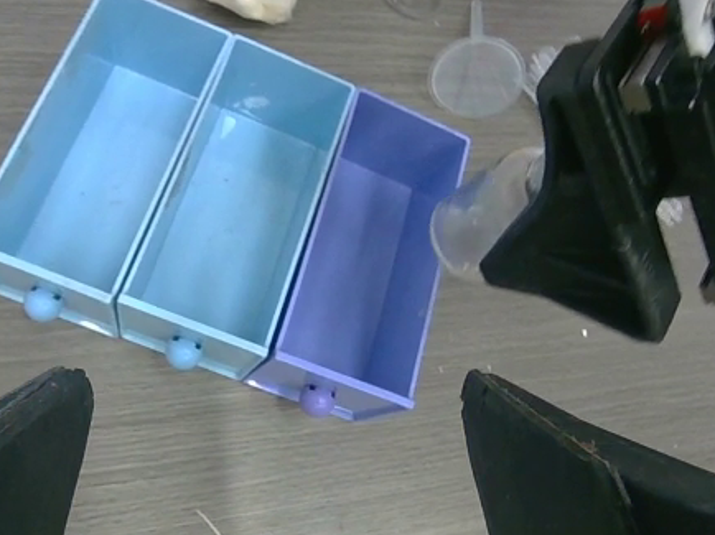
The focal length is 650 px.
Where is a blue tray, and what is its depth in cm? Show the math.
Location: (51, 237)
Endpoints: (27, 312), (154, 1)
Size in pixels = √((154 - 27)² + (312 - 1)²) = 336 px
Physical size ≈ 17.9 cm
Distance = focal length · physical size / size in pixels = 650 · 17.9 / 336 = 34.6 cm
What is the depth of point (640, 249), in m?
0.20
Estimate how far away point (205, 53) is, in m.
0.37
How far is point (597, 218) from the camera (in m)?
0.21
